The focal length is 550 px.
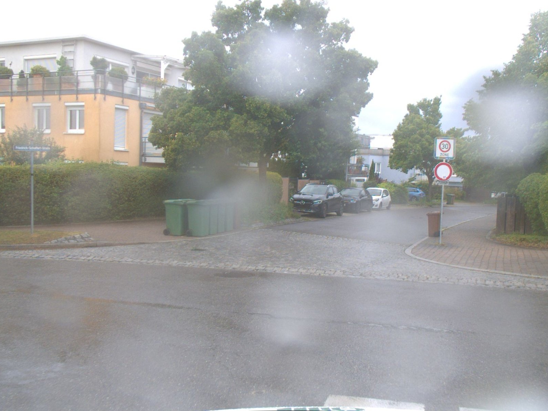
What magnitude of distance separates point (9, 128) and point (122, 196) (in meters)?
12.5

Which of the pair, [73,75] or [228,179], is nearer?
[228,179]

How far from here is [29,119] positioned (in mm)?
29230

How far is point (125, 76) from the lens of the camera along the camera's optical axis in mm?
28287

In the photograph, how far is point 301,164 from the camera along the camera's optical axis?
3935cm

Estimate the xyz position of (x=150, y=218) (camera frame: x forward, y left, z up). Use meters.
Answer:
(22.12, 4.90, -0.50)

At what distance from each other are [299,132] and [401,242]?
8134 millimetres

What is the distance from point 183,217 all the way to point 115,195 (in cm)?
509

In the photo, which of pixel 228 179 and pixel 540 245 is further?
pixel 228 179

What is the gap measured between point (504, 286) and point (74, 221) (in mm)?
16511

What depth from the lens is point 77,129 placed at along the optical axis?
32.7 metres

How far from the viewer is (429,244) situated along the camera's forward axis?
17.8 m

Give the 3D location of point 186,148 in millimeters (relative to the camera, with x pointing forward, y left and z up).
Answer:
(19108, 3019, 1874)

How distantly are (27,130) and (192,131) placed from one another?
9.11 m

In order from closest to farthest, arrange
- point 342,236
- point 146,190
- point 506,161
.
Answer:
point 342,236, point 146,190, point 506,161

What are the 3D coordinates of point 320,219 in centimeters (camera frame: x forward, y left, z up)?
(2640, -221, -61)

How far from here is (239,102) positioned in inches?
846

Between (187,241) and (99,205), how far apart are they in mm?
6625

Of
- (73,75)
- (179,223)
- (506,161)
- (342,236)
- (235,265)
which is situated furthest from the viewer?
(73,75)

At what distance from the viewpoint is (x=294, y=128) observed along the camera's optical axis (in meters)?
22.3

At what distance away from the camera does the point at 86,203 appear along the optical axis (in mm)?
20988

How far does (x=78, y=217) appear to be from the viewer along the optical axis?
2142 cm

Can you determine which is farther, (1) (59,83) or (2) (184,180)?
(1) (59,83)
